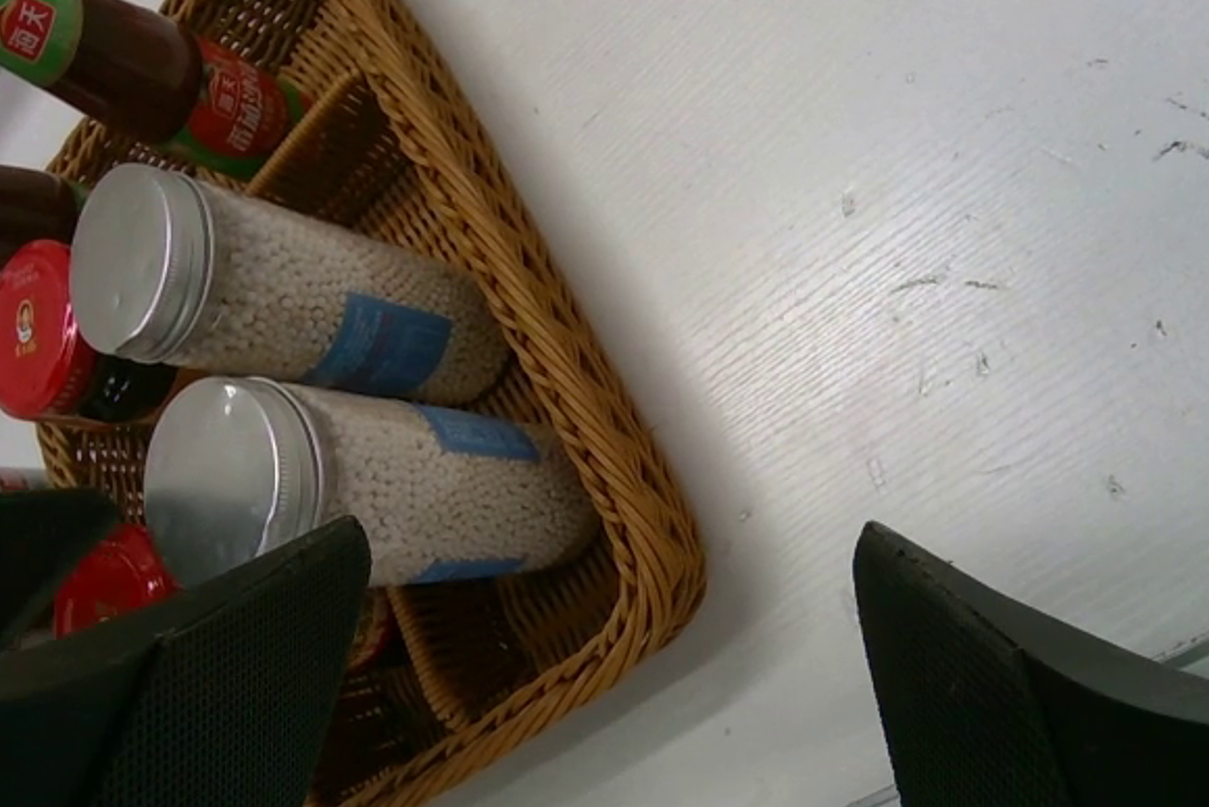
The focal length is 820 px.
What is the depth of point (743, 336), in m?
0.31
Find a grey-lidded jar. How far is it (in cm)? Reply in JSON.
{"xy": [194, 274], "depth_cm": 23.1}
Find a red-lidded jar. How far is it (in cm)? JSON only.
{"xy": [46, 376], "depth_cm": 28.2}
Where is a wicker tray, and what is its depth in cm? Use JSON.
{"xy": [463, 678], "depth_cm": 30.6}
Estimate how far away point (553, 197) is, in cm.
35.9
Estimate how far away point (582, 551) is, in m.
0.33
